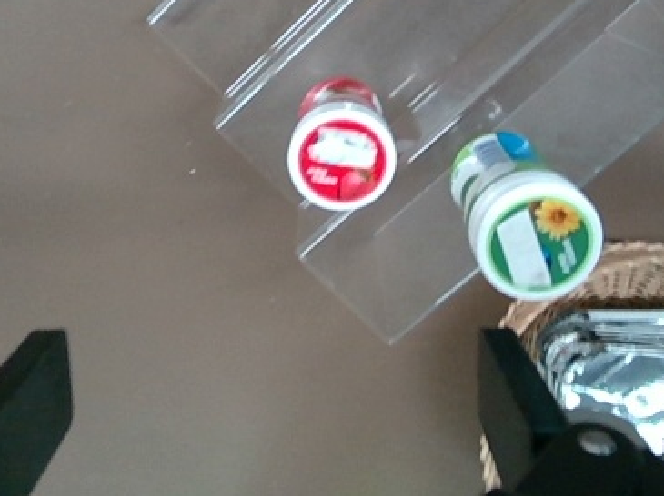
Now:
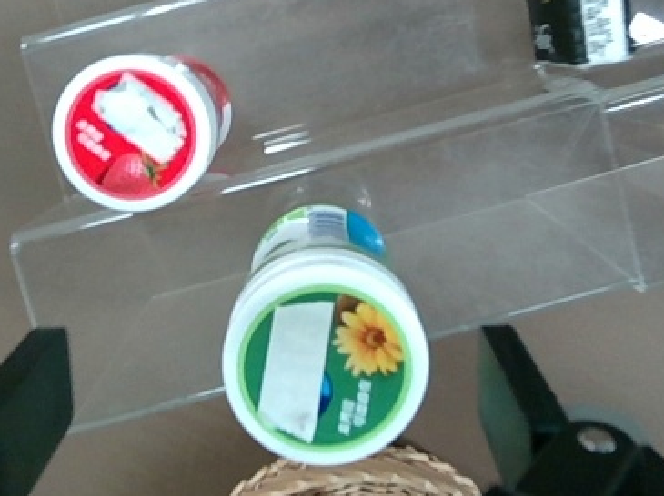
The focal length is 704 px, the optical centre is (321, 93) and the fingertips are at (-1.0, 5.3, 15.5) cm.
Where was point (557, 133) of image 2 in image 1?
[608, 12]
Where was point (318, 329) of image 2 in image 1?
[525, 227]
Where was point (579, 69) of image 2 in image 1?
out of view
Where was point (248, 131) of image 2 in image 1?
[395, 106]
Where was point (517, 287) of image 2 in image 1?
[629, 123]
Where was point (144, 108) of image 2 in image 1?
[342, 142]
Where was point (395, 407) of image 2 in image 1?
[589, 245]
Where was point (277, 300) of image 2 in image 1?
[494, 223]
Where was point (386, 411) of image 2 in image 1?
[585, 249]
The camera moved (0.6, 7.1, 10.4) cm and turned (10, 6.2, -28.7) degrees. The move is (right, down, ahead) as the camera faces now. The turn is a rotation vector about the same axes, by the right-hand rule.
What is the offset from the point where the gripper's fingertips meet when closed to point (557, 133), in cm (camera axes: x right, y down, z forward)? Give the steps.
Same point in image 1: (608, 12)
Lens distortion: small
With the camera's turn undone = (608, 12) rotated by (-10, -6.2, 28.7) degrees = (502, 257)
Shift in y = 257 - 133 = 124 px
Pixels from centre = 257 - 93 = 164 px
Depth = (focal length * move down - pixels from centre * move ahead) / shift = (704 * 7.1 - 164 * 10.4) / 124 = (4998.4 - 1705.6) / 124 = 3292.8 / 124 = 26.6 cm
Right of the camera = (x - centre x) * depth / focal length = (557 - 321) * 26.6 / 704 = 8.9 cm
Down from the camera = (y - centre y) * depth / focal length = (133 - 93) * 26.6 / 704 = 1.5 cm
From the fingertips = (right, down, depth) - fingertips = (8.9, 1.5, 26.6) - (-1.0, 5.3, 15.5) = (9.9, -3.8, 11.1) cm
Between the fingers? no
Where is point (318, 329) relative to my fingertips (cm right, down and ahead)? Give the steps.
Same point in image 1: (525, 227)
Lens distortion: small
With the camera's turn undone = (525, 227) rotated by (-10, -6.2, 28.7) degrees = (334, 419)
Shift in y = 419 - 329 = 90 px
Pixels from centre = 419 - 93 = 326 px
Depth = (focal length * move down - pixels from centre * move ahead) / shift = (704 * 7.1 - 326 * 10.4) / 90 = (4998.4 - 3390.4) / 90 = 1608 / 90 = 17.9 cm
Right of the camera = (x - centre x) * depth / focal length = (318 - 321) * 17.9 / 704 = -0.1 cm
Down from the camera = (y - centre y) * depth / focal length = (329 - 93) * 17.9 / 704 = 6.0 cm
From the fingertips = (right, down, depth) - fingertips = (-0.1, 6.0, 17.9) - (-1.0, 5.3, 15.5) = (0.9, 0.7, 2.4) cm
Between the fingers? no
